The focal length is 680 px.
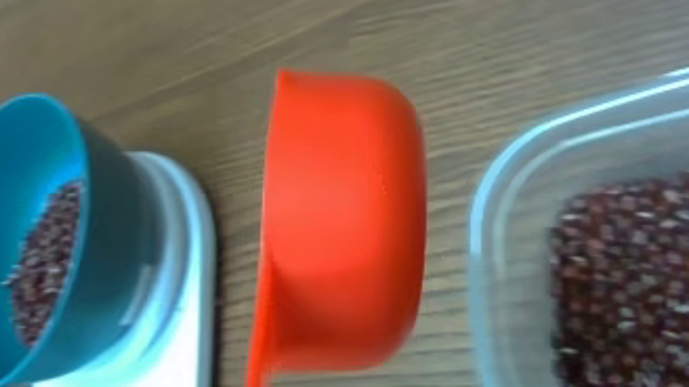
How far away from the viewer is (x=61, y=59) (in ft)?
1.871

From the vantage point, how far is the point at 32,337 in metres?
0.400

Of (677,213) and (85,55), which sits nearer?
(677,213)

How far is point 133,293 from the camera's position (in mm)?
354

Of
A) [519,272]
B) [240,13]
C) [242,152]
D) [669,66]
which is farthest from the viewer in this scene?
[240,13]

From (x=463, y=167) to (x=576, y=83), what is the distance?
0.199 feet

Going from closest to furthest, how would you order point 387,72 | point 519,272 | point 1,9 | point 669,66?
1. point 519,272
2. point 669,66
3. point 387,72
4. point 1,9

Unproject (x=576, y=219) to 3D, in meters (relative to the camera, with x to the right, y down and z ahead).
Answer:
(0.085, 0.010, 0.262)

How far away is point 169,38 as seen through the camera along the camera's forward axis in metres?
0.490

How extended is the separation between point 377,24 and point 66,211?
221mm

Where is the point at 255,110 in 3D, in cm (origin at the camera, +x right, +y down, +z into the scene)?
(-5.6, -5.0, 41.8)

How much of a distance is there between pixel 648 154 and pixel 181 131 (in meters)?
0.302

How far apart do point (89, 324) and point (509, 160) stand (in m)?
0.221

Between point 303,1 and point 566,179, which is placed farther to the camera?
point 303,1

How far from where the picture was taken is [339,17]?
40.1 centimetres

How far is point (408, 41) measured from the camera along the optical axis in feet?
1.208

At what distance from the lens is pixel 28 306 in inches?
15.96

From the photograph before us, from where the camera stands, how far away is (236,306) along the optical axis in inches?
15.19

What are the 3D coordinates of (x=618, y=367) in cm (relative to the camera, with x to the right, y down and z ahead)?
(9.4, 6.0, 24.2)

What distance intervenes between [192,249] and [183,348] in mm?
56

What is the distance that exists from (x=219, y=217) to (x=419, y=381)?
165 mm

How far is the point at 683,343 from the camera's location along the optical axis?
235 millimetres

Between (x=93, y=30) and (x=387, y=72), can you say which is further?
(x=93, y=30)
